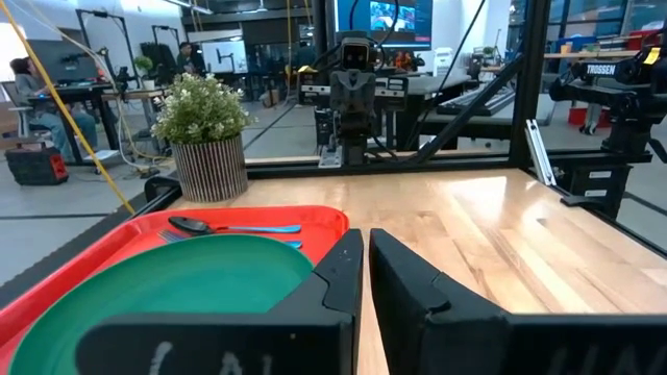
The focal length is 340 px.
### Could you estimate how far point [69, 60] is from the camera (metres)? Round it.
Roughly 3.67 m.

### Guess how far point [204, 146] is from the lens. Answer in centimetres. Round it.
Roughly 61 cm.

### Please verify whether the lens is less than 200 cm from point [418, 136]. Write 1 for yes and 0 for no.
1

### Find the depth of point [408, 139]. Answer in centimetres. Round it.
Roughly 106 cm.

